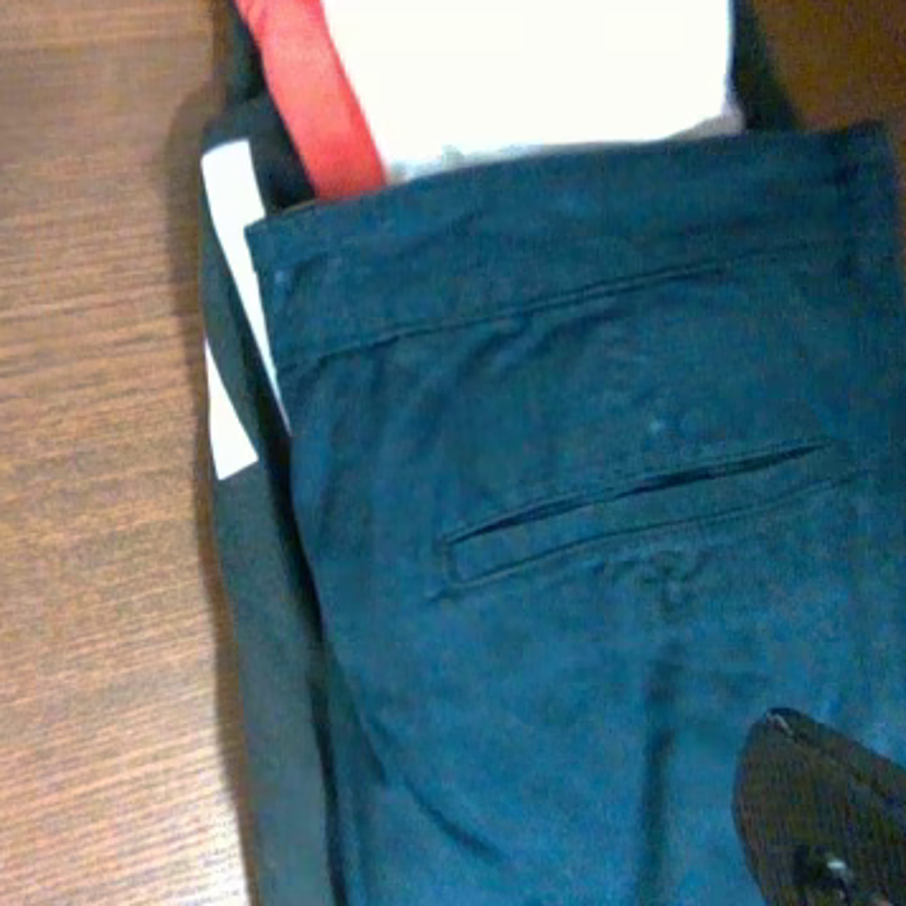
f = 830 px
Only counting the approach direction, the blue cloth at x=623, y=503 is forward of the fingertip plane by 5.4 in.
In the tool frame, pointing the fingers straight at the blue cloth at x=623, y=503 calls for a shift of 3.0 in to the right and 1.6 in down.
